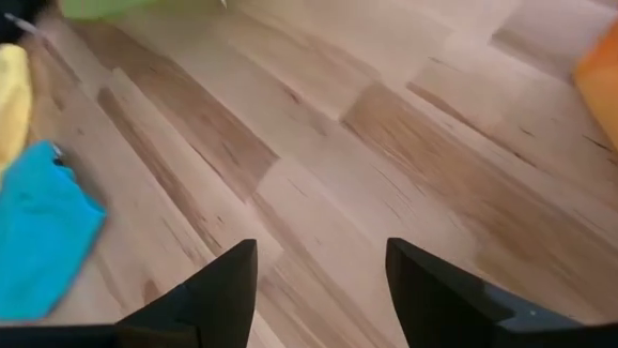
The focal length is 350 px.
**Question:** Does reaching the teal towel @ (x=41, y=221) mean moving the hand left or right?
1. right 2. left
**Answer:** 2

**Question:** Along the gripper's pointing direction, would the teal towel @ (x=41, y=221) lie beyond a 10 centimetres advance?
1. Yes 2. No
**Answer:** 1

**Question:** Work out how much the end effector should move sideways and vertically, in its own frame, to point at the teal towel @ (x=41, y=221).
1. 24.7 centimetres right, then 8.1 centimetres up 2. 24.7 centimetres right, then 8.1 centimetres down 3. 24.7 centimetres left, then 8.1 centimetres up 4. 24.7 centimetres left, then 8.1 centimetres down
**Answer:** 4

